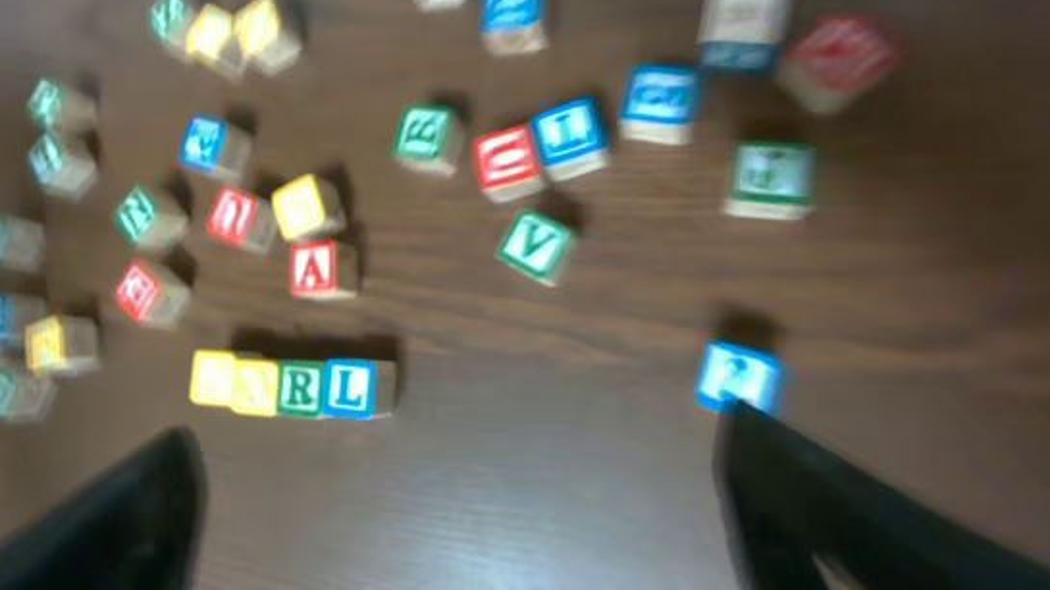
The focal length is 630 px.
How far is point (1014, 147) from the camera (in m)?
0.284
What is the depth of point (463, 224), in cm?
36.8
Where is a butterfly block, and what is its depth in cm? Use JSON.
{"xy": [513, 10], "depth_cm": 34.8}
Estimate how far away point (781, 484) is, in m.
0.079
